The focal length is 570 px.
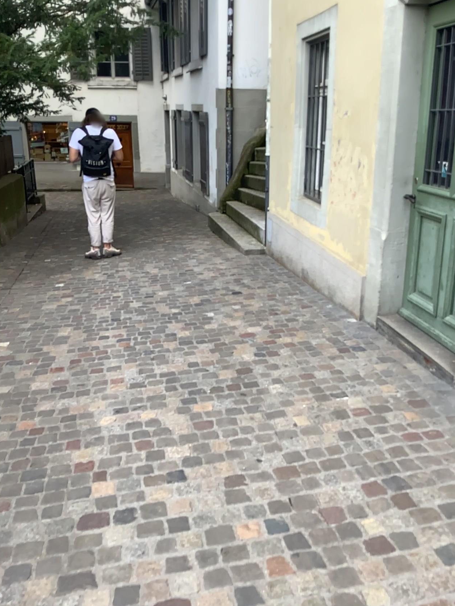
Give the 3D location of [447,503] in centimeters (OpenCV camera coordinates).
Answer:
(82, 75, 215)

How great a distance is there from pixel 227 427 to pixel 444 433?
1.01m

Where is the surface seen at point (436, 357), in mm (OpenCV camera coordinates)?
(1239, 325, 3380)

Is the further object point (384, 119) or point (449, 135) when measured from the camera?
point (384, 119)

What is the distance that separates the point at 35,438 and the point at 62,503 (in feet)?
1.98

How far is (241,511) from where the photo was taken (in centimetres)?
218

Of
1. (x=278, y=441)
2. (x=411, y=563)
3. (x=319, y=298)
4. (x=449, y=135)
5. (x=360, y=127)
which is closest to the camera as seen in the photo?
(x=411, y=563)

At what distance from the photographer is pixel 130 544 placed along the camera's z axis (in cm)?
205

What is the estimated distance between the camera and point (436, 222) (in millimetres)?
3519

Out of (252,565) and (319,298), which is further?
(319,298)

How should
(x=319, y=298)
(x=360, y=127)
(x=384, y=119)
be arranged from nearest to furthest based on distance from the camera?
(x=384, y=119) < (x=360, y=127) < (x=319, y=298)

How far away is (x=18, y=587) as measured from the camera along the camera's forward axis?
1.89 m

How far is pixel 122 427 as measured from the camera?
2872mm

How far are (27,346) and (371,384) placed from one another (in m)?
2.39

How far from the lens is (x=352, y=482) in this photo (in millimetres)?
2322

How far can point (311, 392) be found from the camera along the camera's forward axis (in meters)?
3.13

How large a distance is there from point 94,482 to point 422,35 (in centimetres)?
314

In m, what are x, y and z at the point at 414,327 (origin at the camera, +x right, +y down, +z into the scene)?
(1.26, 0.17, 3.82)

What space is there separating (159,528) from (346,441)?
0.96 metres

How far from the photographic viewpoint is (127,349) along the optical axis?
153 inches

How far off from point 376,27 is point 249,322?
7.16 ft

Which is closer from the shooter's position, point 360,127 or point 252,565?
point 252,565

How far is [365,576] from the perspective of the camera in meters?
1.84
